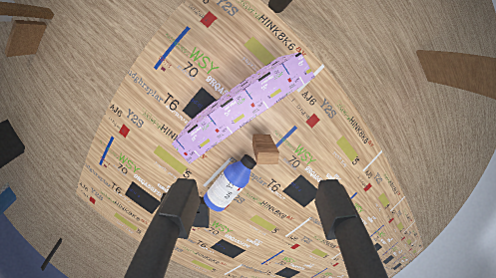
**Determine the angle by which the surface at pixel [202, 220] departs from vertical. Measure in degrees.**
~90 degrees.

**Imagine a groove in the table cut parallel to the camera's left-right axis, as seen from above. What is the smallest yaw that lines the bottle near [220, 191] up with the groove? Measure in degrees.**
~52 degrees.

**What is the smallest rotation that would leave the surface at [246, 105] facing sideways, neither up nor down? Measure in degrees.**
~90 degrees.

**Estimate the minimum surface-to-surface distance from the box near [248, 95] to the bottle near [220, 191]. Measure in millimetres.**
~76 mm.

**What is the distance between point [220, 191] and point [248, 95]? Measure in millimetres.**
~216 mm.

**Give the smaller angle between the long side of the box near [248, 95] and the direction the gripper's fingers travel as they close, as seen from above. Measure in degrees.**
~34 degrees.

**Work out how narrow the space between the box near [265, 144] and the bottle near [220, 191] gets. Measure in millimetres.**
~20 mm.

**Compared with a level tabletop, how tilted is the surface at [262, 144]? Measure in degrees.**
~90 degrees.

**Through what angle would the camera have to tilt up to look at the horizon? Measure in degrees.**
~69 degrees.

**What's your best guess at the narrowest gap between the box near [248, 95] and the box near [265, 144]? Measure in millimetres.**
~58 mm.

